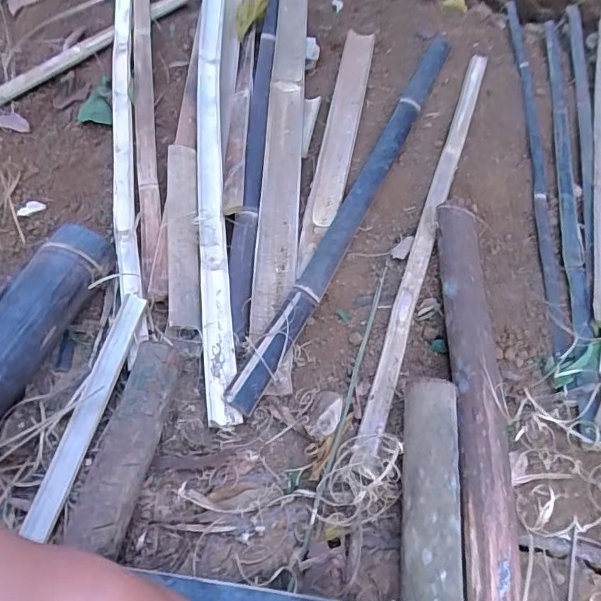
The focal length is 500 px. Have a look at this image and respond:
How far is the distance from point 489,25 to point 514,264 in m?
0.72

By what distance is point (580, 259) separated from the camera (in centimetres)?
79.4

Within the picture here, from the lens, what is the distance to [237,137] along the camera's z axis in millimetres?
854

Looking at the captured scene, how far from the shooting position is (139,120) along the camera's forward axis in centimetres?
90.1

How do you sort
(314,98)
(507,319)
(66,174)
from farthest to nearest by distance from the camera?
(314,98)
(66,174)
(507,319)

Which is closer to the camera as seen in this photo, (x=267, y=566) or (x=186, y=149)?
(x=267, y=566)

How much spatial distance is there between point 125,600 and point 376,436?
1.285 feet

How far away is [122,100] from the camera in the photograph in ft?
2.97

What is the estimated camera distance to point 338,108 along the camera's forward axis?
93.3 centimetres

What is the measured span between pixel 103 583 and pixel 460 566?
0.37 meters

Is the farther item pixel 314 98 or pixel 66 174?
pixel 314 98

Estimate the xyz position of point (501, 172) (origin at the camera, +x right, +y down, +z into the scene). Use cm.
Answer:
(36.0, -22.9, 90.4)

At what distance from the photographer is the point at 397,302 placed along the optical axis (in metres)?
0.74

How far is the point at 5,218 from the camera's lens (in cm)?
78.2

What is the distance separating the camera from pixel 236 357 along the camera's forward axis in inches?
26.95

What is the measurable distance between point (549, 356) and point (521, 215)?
0.28 m

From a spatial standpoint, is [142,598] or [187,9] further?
[187,9]

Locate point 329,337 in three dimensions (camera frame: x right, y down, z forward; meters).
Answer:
(0.041, 0.053, 0.724)

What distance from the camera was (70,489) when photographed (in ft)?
1.89

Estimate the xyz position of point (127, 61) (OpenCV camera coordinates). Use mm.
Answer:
(-322, -445, 939)

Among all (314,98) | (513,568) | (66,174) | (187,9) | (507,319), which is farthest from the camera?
(187,9)

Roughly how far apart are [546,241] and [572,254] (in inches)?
1.77

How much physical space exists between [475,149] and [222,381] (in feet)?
2.08
